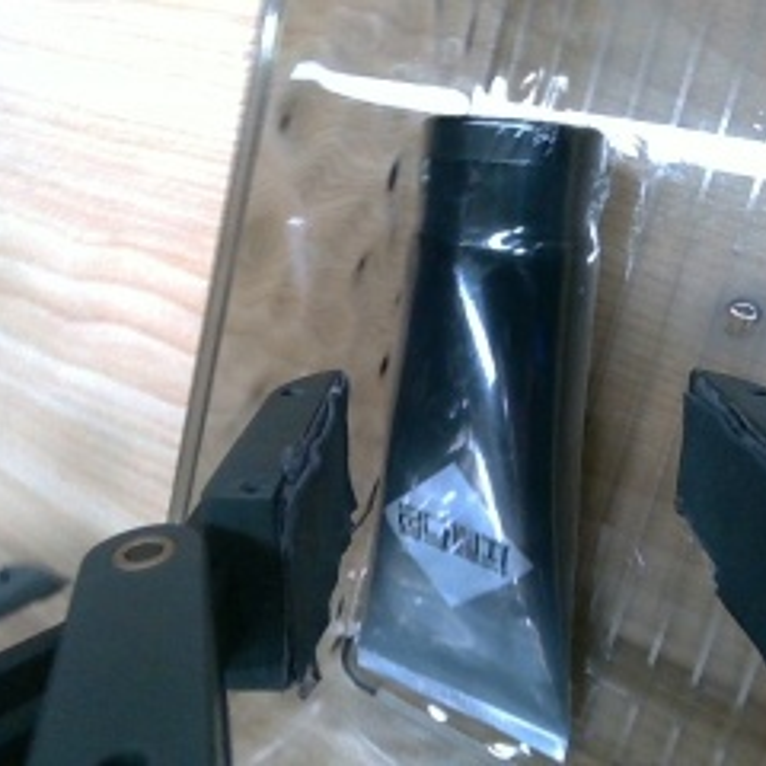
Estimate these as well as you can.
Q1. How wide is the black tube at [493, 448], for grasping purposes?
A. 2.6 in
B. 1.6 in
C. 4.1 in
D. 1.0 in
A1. B

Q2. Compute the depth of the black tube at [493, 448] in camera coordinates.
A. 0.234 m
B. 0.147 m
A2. B

